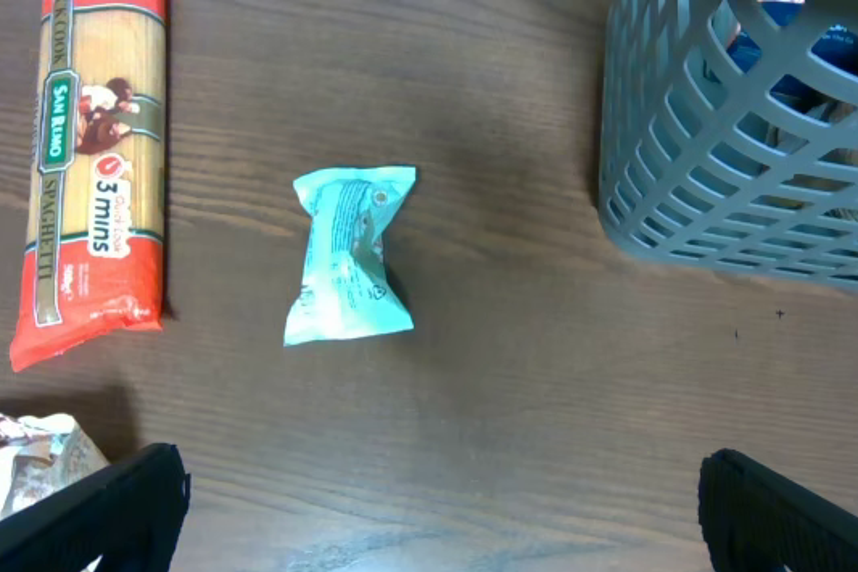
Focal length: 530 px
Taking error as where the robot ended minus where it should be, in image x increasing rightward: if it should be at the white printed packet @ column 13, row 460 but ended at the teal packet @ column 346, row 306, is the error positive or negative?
positive
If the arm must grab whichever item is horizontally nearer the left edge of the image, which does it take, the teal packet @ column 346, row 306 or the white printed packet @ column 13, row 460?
the white printed packet
